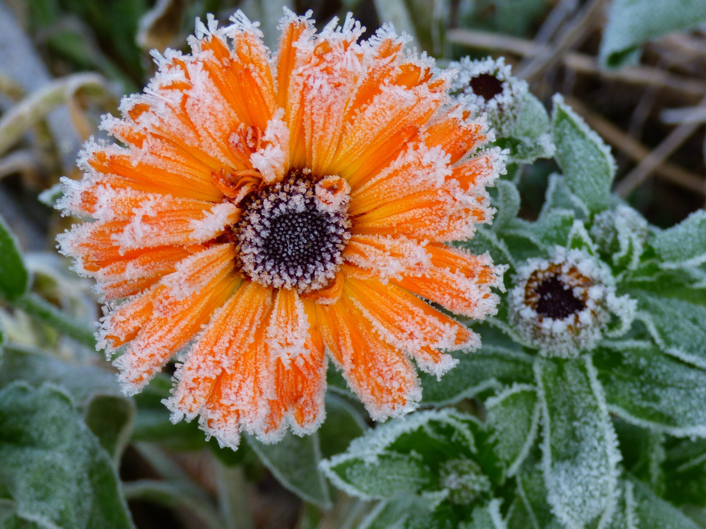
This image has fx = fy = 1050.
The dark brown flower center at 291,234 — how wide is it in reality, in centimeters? 1.7 centimeters
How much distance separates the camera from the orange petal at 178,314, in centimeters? 14.6 centimeters
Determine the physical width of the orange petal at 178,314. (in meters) 0.007 meters
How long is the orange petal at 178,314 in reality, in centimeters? 2.5 centimeters
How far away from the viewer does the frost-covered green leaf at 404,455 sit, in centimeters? 17.5 centimeters
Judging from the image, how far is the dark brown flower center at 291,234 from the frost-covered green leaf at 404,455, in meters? 0.044 meters
